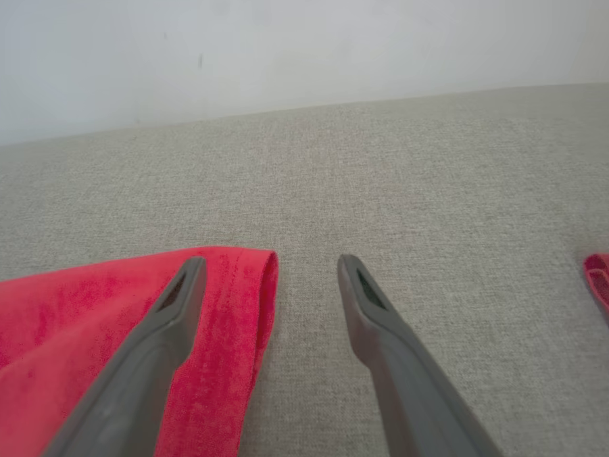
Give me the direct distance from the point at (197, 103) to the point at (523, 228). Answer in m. Roughly 0.422 m.
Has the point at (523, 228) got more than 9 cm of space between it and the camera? Yes.
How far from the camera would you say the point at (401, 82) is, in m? Roughly 0.447 m.
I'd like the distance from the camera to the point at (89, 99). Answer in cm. Roughly 45.1 cm.
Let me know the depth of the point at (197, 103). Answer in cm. Roughly 46.3 cm.
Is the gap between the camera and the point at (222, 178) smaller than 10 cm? No.
